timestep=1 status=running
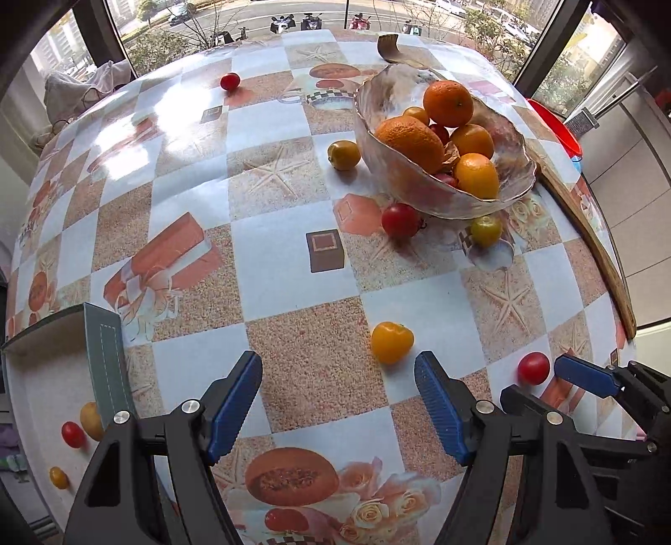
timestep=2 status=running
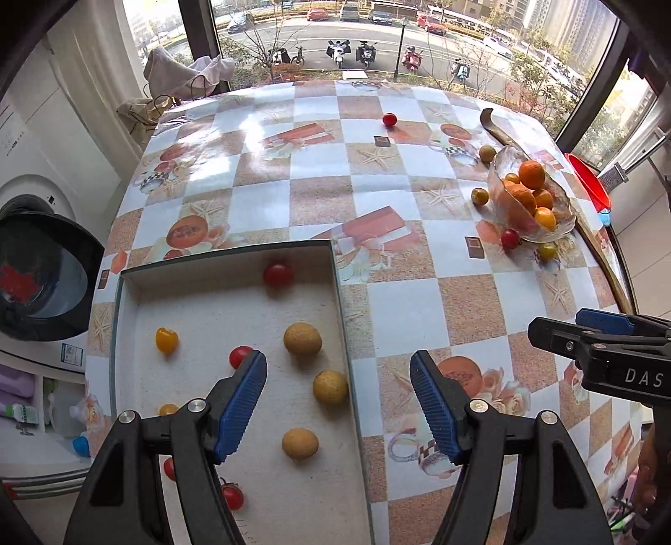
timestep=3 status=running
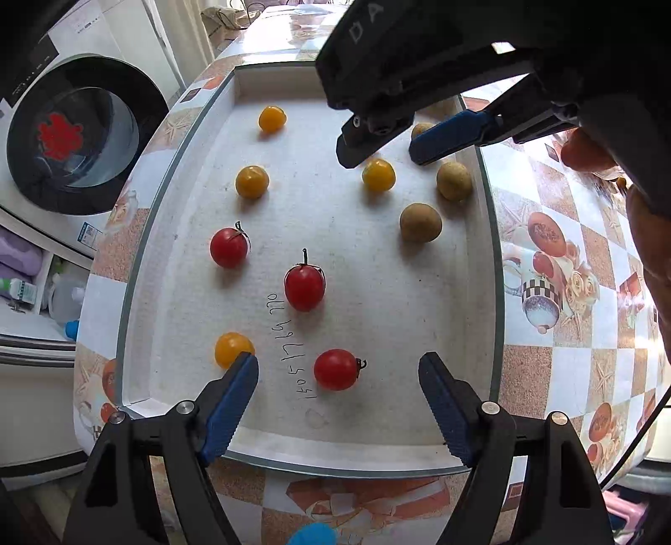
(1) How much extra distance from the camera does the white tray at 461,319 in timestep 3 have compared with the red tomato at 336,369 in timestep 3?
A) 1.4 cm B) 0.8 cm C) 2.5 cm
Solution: C
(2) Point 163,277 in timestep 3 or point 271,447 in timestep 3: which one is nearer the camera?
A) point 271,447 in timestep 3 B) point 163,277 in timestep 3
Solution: A
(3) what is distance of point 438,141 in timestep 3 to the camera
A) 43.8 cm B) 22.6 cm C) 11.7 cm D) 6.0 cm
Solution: C
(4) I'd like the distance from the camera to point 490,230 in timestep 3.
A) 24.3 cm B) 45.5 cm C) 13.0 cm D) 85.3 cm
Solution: C
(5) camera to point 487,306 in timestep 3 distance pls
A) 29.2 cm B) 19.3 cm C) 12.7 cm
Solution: C
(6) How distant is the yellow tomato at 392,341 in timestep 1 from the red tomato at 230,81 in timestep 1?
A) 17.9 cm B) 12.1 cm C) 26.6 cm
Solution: C
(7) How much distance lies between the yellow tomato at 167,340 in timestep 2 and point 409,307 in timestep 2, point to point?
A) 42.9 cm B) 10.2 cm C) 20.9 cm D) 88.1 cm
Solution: C
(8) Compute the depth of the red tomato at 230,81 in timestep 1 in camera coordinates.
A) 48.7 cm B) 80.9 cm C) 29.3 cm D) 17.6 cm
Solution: D
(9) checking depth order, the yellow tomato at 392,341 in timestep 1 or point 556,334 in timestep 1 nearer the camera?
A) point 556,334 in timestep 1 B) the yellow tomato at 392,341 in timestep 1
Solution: B
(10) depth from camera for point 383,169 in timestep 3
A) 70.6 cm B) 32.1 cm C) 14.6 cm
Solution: C
